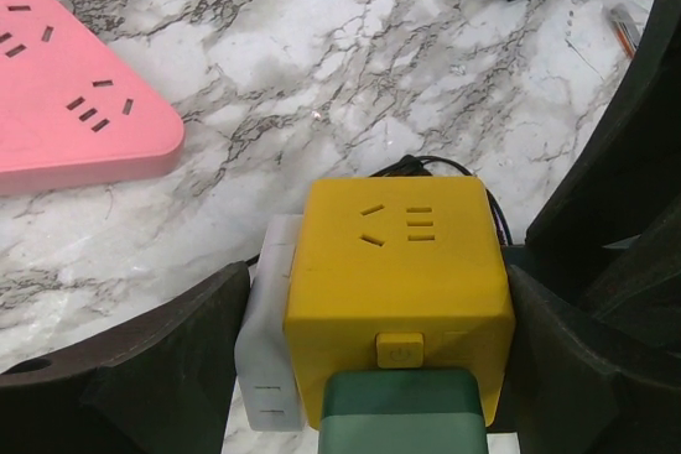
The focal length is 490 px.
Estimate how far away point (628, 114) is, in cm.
13.2
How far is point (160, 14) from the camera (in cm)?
24.9
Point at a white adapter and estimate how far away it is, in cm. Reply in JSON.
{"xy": [265, 375], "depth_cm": 13.1}
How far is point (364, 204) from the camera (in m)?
0.15
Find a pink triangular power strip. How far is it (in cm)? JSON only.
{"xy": [78, 119], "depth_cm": 20.1}
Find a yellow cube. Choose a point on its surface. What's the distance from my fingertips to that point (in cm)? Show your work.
Where the fingertips would meet: pixel (373, 276), depth ≈ 14.9 cm
Yellow cube: pixel (398, 280), depth ≈ 12.6 cm
Forward = object depth - fingertip depth = 12.6 - 14.9 = -2.3 cm
Right of the fingertips ≈ 0.7 cm
Down from the fingertips ≈ -0.2 cm
Total distance = √(forward² + right² + down²) = √((-2.3)² + 0.7² + (-0.2)²) = 2.4 cm
